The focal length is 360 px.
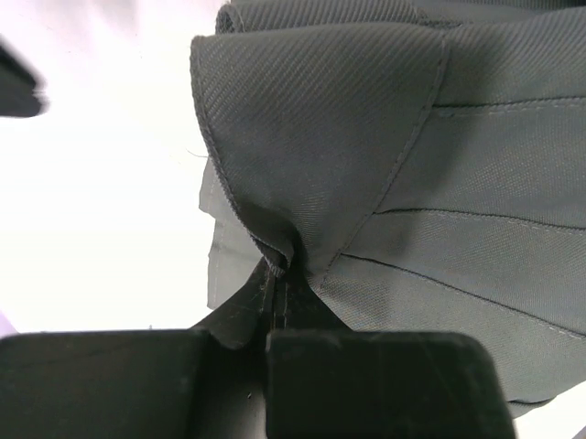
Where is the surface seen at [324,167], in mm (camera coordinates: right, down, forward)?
(9, -17, 108)

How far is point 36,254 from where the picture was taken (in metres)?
0.40

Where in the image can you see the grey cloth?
[279,269]

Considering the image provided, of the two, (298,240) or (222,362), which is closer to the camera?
(222,362)

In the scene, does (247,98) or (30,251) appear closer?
(247,98)

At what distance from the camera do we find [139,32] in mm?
195

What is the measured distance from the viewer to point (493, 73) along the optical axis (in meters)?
0.10

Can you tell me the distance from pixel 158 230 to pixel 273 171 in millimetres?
212

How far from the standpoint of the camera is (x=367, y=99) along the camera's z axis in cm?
9.4

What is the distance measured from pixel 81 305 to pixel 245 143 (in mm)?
429

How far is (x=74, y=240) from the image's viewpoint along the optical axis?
0.35 m

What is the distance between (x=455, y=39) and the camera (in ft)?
0.30

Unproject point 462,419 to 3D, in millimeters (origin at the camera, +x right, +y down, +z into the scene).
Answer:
(14, 16, 29)

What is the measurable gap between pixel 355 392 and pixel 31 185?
379mm

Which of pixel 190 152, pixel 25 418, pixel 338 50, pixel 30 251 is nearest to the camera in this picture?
pixel 25 418

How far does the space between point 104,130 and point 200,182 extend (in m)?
0.08

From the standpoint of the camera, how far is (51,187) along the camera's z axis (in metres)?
0.31

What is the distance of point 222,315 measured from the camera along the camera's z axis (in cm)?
8.6
